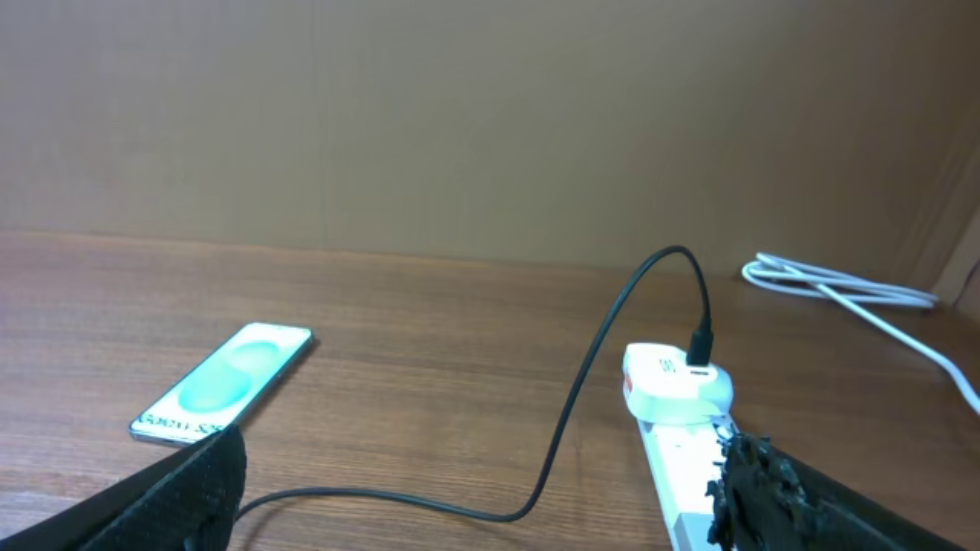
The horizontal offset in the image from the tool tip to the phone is 204 millimeters to the left.
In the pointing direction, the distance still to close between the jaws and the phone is 218 millimeters.
